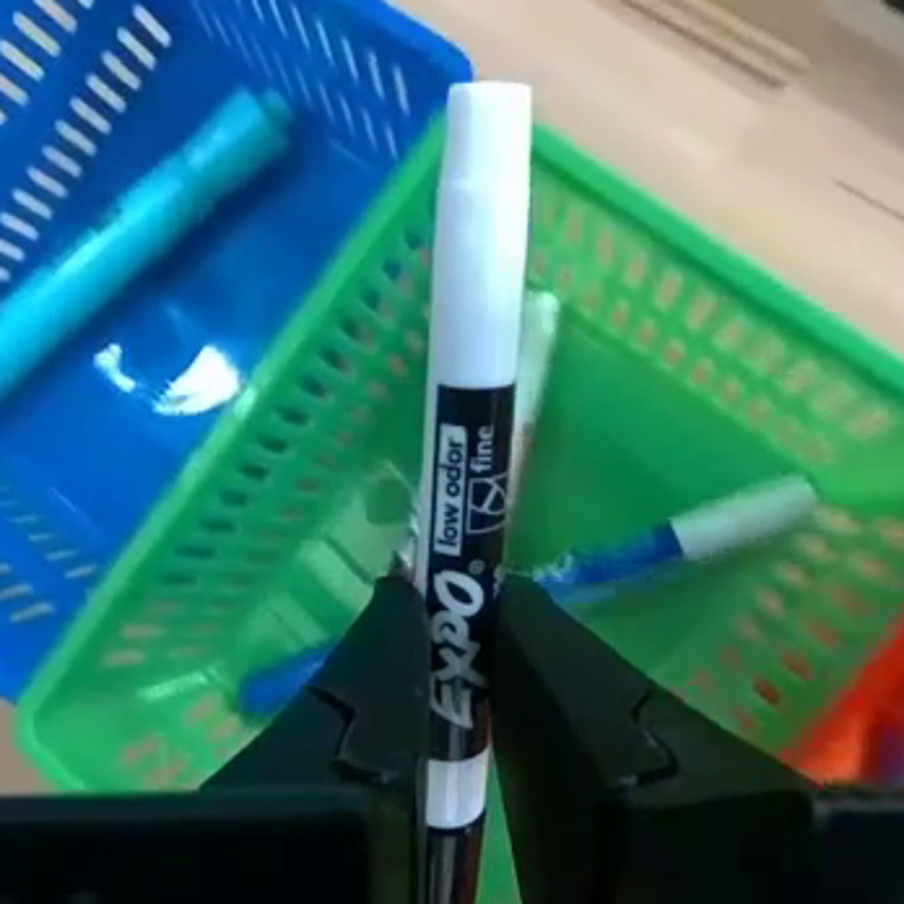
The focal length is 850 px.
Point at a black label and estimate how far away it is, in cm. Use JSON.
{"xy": [468, 401], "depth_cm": 8.6}
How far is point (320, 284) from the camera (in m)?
0.154
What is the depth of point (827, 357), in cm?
13.9
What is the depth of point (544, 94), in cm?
20.6
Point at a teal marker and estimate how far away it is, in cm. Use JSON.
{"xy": [97, 248], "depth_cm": 21.3}
